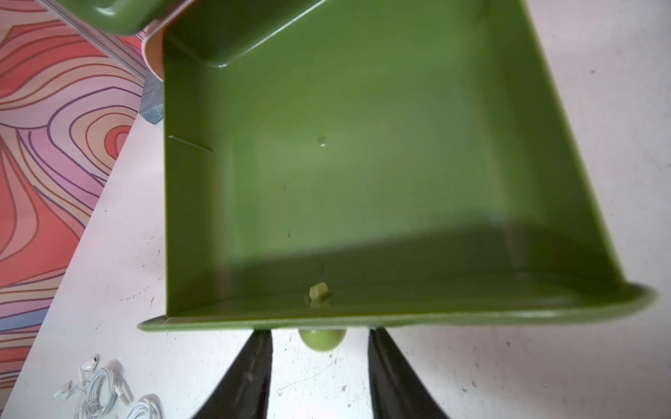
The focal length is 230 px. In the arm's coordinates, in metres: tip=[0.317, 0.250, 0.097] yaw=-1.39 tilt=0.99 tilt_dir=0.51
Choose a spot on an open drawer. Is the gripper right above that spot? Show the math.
Open drawer: at (363, 163)
Going straight down, the gripper lands at: (331, 342)
Error right in the image ≈ 0.019 m
Error up in the image ≈ 0.082 m
Image right, in the arm's axes = (cos(yaw), sin(yaw)) = (cos(-1.39), sin(-1.39)) = (0.180, -0.984)
Image up, in the arm's axes = (-sin(yaw), cos(yaw)) = (0.984, 0.180)
Move = error right × image right + error up × image up = 0.019 × (0.180, -0.984) + 0.082 × (0.984, 0.180) = (0.084, -0.004) m
Target = tip + move = (0.317, 0.250) + (0.084, -0.004) = (0.401, 0.246) m
Distance to move = √(0.084² + (-0.004)²) = 0.084 m
Lined up (within 0.02 m)? 0.084 ≥ 0.02, so no
